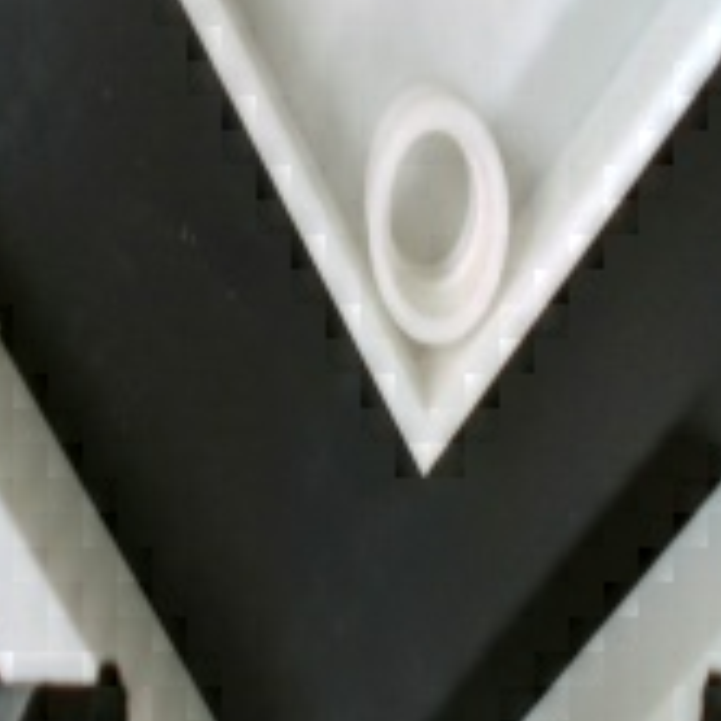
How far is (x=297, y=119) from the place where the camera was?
179 mm

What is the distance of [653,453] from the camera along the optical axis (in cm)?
20.2

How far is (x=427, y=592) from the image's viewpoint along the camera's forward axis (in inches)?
8.15

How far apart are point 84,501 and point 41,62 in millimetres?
68

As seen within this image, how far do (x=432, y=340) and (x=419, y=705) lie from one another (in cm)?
8.0

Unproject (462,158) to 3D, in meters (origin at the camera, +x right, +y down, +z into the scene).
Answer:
(0.027, -0.030, 0.183)

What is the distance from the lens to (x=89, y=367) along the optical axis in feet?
0.634

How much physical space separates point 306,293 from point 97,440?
64 mm

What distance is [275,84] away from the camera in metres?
0.173

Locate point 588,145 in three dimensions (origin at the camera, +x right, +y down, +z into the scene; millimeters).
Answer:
(58, -31, 174)

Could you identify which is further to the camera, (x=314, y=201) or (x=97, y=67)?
(x=97, y=67)

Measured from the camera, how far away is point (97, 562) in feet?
0.628

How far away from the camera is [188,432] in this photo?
0.197 meters

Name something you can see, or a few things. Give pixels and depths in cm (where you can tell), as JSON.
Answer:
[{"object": "round socket", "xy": [440, 214], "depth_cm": 18.5}, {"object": "white V-shaped band", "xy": [6, 453]}]

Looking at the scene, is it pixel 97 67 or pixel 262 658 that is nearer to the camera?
pixel 97 67

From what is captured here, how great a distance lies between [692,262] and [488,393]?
0.198 feet

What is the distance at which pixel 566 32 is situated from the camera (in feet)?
0.584

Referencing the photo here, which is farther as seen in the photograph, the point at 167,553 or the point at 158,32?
the point at 167,553
